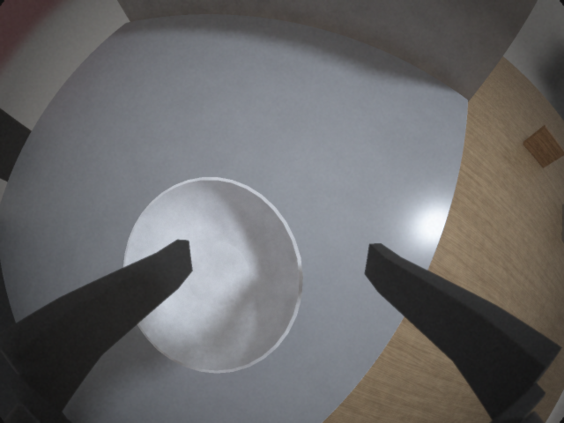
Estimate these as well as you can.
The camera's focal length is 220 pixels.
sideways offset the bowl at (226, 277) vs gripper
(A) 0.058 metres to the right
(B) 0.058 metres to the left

(B)

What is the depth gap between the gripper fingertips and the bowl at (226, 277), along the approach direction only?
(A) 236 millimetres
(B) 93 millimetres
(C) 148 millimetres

(B)

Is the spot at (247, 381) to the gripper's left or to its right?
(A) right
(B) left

(B)

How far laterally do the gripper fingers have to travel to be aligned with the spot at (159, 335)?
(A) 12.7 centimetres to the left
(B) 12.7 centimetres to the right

(A)

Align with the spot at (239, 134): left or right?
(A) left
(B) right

(A)

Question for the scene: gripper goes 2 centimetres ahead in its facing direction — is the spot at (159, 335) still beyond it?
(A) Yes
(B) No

(A)

